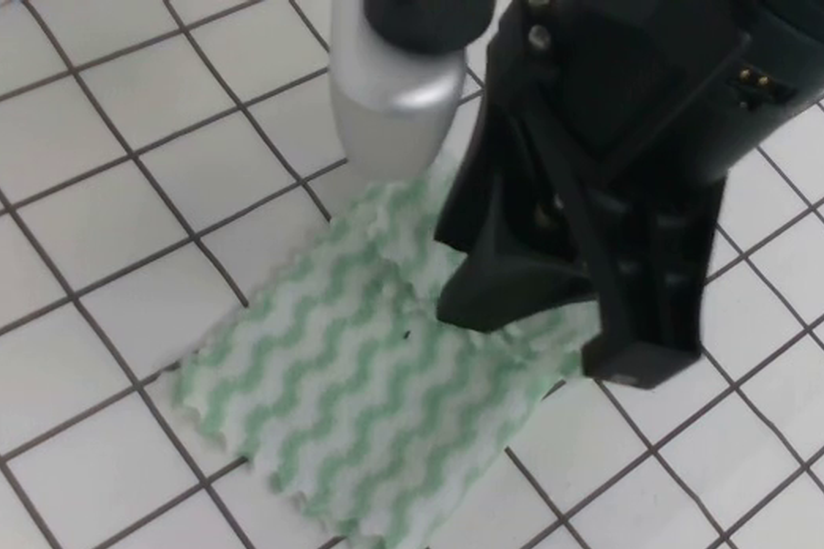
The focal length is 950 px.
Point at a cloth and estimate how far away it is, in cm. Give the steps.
Pixel: (371, 409)
Endpoints: (290, 267), (493, 458)
Size in the image = sqrt((493 - 290)^2 + (458 - 267)^2) = 279 px
Actual size ≈ 10.1 cm
Depth = focal length * actual size / size in the image = 950 * 10.1 / 279 = 34.4 cm
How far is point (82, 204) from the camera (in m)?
0.341
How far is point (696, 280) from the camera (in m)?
0.226
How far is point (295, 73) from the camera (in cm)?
38.4
